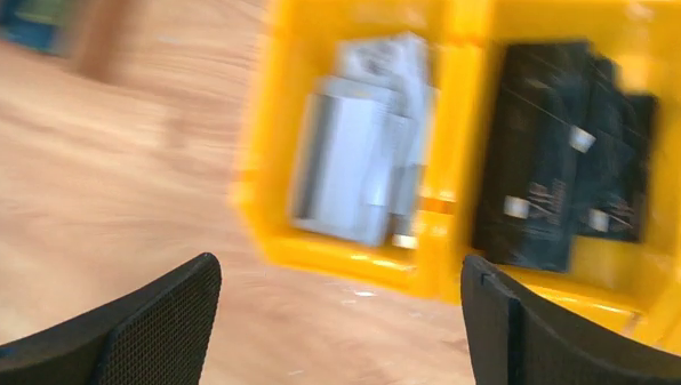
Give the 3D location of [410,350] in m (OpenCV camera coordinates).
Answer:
(0.048, 0.107, 0.329)

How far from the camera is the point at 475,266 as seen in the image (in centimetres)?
13.3

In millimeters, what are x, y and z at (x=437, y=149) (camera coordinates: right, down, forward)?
(51, -23, 257)

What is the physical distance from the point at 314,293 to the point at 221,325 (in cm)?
8.4

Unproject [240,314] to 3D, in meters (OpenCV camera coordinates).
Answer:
(-0.076, 0.094, 0.378)

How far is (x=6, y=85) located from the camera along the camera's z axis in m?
0.498

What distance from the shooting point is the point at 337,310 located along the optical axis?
0.351 metres

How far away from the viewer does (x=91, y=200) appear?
444 millimetres

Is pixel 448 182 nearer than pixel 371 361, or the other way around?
pixel 448 182

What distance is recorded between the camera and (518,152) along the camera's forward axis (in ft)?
0.958

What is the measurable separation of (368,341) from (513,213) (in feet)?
0.439

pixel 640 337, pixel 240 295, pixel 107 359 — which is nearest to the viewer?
pixel 107 359

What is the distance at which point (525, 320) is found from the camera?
0.093 metres

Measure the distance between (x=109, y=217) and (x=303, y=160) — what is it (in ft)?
0.678

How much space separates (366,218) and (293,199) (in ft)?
0.175

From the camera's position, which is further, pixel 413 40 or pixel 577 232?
pixel 413 40

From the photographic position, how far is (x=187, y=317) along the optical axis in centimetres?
12.3

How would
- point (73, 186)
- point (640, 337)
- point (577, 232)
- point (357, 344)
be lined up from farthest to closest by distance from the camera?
point (73, 186) > point (357, 344) > point (577, 232) > point (640, 337)

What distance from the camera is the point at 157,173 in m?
0.420

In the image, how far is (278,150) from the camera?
31.5 cm

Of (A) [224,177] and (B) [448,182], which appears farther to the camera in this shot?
(A) [224,177]

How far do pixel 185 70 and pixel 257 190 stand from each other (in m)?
0.175

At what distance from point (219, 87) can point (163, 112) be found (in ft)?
0.189
